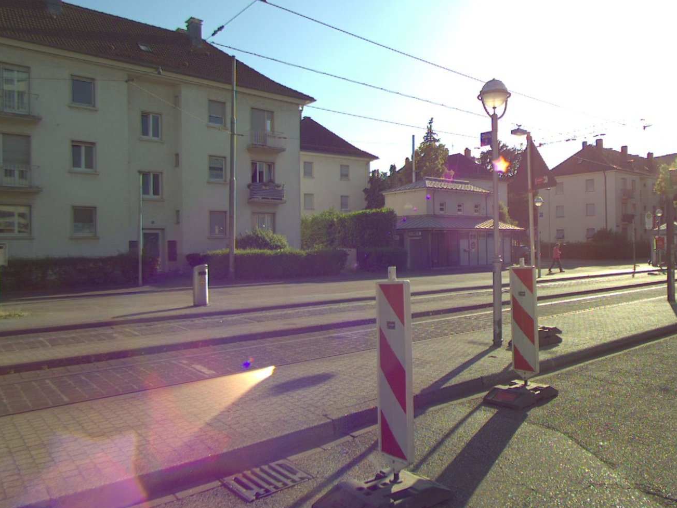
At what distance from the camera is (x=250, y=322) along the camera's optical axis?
1106 centimetres

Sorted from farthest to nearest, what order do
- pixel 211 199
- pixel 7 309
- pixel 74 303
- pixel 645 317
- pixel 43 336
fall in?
pixel 211 199
pixel 74 303
pixel 7 309
pixel 43 336
pixel 645 317

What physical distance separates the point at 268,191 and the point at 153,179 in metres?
6.19

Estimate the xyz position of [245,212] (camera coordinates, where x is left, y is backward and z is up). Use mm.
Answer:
(5180, -29287, 2247)

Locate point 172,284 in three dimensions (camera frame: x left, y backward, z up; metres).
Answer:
(6.85, -22.03, -1.19)

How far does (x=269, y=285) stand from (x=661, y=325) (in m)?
15.3

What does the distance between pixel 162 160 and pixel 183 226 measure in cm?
341

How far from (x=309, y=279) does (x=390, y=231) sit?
342 inches

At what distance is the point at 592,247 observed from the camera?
50.6 meters

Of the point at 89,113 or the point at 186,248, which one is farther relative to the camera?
the point at 186,248

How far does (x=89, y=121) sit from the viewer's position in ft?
80.5

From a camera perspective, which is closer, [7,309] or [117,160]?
[7,309]

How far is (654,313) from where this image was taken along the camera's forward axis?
32.3 feet

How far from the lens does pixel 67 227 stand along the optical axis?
78.9ft

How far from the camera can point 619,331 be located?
787cm

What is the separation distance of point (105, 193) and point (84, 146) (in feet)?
7.17

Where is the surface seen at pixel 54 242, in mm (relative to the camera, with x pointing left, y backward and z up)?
(12520, -23765, 505)

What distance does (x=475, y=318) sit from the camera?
10.5m

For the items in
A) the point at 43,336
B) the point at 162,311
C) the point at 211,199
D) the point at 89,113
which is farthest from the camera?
the point at 211,199

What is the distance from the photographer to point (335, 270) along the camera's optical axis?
91.7 feet

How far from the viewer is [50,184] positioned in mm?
23642

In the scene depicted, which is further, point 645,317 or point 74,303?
point 74,303

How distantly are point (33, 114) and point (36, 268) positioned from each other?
749cm
